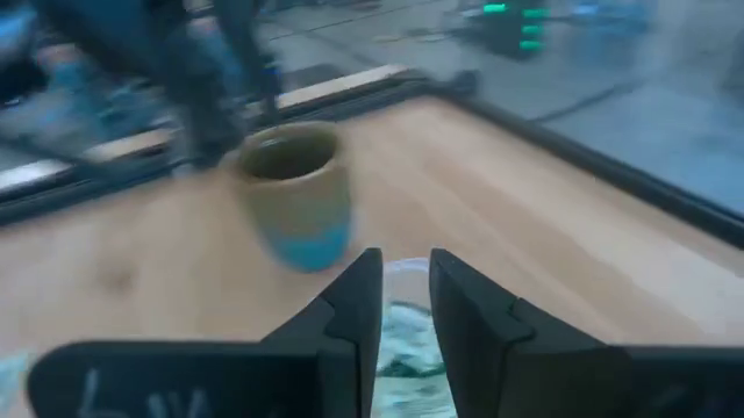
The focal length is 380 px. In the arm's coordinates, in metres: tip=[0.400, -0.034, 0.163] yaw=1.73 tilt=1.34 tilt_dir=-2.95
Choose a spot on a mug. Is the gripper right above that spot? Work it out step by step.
Mug: at (291, 164)
Where the gripper would land: below the image
Gap right in the image ≈ -0.097 m
Gap up in the image ≈ 0.229 m
Image right, in the arm's axes = (cos(yaw), sin(yaw)) = (cos(1.73), sin(1.73)) = (-0.159, 0.987)
Image up, in the arm's axes = (-sin(yaw), cos(yaw)) = (-0.987, -0.159)
Move = gap right * image right + gap up * image up = -0.097 * (-0.159, 0.987) + 0.229 * (-0.987, -0.159) = (-0.211, -0.132) m
New position = tip + move = (0.400, -0.034) + (-0.211, -0.132) = (0.189, -0.166) m
Distance to move = sqrt((-0.211)^2 + (-0.132)^2) = 0.249 m
Lined up (within 0.02 m)? 0.249 >= 0.02, so no
